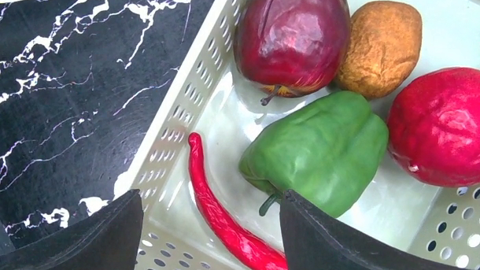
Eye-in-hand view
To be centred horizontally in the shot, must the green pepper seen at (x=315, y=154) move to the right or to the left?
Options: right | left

left

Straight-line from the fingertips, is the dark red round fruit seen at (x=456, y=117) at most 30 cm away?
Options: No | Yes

Yes

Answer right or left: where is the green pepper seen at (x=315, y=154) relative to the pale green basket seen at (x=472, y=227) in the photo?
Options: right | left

left

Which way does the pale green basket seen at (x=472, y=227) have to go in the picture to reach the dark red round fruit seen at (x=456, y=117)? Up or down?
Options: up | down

up

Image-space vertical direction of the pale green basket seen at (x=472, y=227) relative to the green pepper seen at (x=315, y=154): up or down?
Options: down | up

down

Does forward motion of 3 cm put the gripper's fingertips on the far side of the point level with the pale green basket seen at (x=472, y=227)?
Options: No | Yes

Yes

